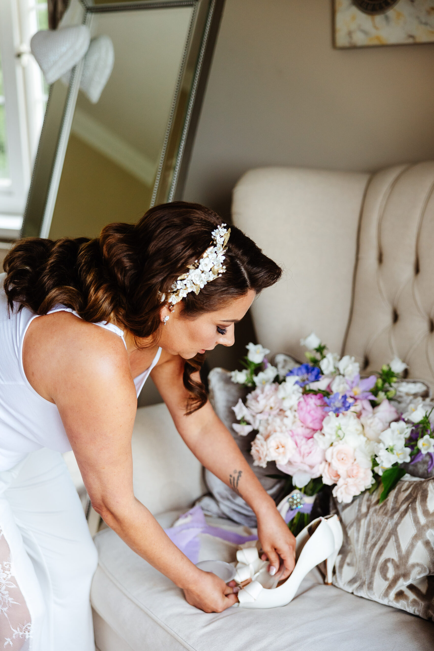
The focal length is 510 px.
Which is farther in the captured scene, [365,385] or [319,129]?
[319,129]

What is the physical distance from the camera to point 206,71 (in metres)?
2.10

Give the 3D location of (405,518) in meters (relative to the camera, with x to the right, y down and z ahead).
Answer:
(0.43, 0.43, 1.15)

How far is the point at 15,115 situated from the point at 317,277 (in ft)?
8.24

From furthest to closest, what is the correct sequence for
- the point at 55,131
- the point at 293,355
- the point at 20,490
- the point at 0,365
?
the point at 55,131 > the point at 293,355 > the point at 20,490 > the point at 0,365

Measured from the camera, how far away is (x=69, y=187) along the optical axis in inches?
91.7

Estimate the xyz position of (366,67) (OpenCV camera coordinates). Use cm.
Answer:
(56, -97, 192)

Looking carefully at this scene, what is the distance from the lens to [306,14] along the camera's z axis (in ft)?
6.57

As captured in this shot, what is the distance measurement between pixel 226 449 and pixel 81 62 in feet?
6.07

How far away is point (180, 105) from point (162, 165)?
0.82 ft

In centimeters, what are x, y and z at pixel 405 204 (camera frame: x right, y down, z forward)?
(61, -39, 164)

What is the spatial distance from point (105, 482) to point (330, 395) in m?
0.64

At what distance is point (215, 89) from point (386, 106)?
2.58ft

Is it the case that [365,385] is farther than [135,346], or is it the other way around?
[365,385]

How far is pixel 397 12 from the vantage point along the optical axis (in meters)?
1.80

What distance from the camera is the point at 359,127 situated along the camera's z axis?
6.48ft

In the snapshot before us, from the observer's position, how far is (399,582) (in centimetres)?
112

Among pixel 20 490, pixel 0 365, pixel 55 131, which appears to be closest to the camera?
pixel 0 365

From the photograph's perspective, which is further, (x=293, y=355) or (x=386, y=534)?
(x=293, y=355)

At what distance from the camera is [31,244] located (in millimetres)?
1143

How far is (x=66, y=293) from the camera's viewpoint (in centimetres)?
99

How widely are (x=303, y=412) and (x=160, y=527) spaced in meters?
0.48

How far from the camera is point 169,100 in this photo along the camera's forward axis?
6.89 ft
